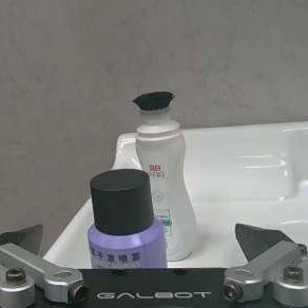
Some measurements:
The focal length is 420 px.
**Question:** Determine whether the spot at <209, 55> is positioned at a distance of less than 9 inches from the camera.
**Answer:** Nope

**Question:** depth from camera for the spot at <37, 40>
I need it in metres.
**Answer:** About 0.542 metres

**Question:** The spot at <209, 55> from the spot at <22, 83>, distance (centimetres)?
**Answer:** About 25.7 centimetres

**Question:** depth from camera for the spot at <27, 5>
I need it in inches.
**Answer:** About 20.8 inches

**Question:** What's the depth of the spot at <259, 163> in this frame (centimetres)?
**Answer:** About 50.7 centimetres

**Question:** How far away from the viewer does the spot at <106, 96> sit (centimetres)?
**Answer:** About 55.5 centimetres

